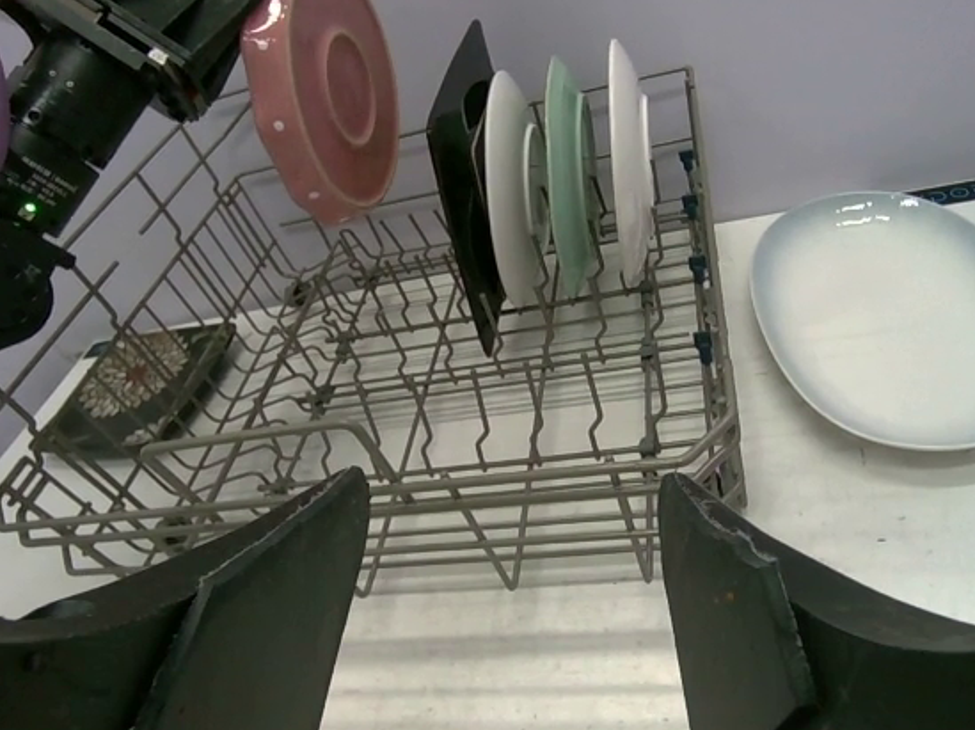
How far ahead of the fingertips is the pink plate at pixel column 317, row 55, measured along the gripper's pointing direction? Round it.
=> 0.37 meters.
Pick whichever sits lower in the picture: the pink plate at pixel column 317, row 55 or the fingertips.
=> In the picture, the fingertips appear lower than the pink plate at pixel column 317, row 55.
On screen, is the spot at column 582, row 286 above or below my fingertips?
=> The spot at column 582, row 286 appears above the fingertips in the image.
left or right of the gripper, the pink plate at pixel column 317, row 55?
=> Left, that's it.
